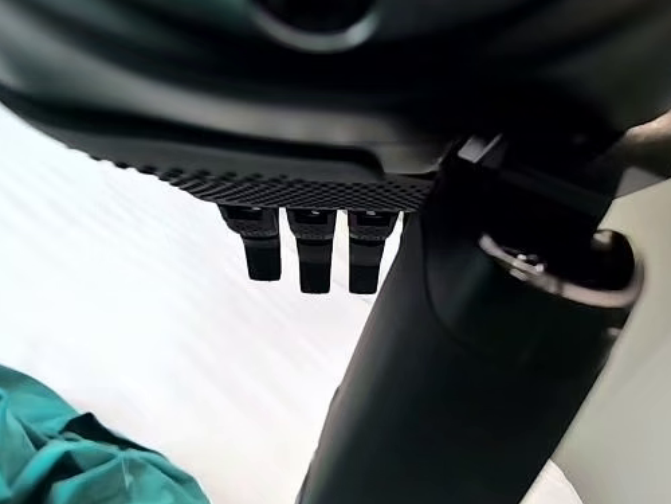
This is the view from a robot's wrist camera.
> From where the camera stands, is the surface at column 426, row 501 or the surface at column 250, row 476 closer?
the surface at column 426, row 501
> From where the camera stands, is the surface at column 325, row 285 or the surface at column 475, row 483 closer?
the surface at column 475, row 483
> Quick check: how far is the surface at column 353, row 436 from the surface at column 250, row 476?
~26.4 cm
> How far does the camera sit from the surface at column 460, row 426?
~6.1 cm
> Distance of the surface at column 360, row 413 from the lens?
~6.8 cm
